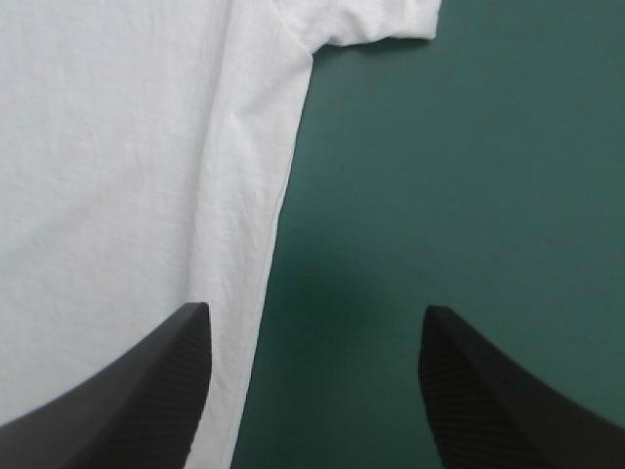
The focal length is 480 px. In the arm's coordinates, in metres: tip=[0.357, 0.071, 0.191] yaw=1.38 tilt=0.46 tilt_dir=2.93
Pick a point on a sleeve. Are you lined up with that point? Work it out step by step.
Sleeve: pixel (319, 21)
Spot straight below the gripper: (311, 301)
Offset right in the picture ~ 0.002 m
Offset up in the picture ~ 0.136 m
Picture right, in the arm's axes = (cos(yaw), sin(yaw)) = (cos(1.38), sin(1.38)) = (0.190, 0.982)
Picture up, in the arm's axes = (-sin(yaw), cos(yaw)) = (-0.982, 0.190)
Move = offset right * picture right + offset up * picture up = 0.002 * (0.190, 0.982) + 0.136 * (-0.982, 0.190) = (-0.133, 0.028) m
Target = tip + move = (0.357, 0.071) + (-0.133, 0.028) = (0.224, 0.099) m
Distance to move = sqrt((-0.133)**2 + 0.028**2) = 0.136 m
Lined up (within 0.02 m)? 0.136 >= 0.02, so no
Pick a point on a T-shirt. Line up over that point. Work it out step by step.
T-shirt: pixel (150, 112)
Spot straight below the gripper: (311, 301)
Offset right in the picture ~ -0.078 m
Offset up in the picture ~ 0.089 m
Picture right, in the arm's axes = (cos(yaw), sin(yaw)) = (cos(1.38), sin(1.38)) = (0.190, 0.982)
Picture up, in the arm's axes = (-sin(yaw), cos(yaw)) = (-0.982, 0.190)
Move = offset right * picture right + offset up * picture up = -0.078 * (0.190, 0.982) + 0.089 * (-0.982, 0.190) = (-0.102, -0.060) m
Target = tip + move = (0.357, 0.071) + (-0.102, -0.060) = (0.255, 0.011) m
Distance to move = sqrt((-0.102)**2 + (-0.060)**2) = 0.118 m
Lined up to begin with (within 0.02 m)? 0.118 >= 0.02, so no
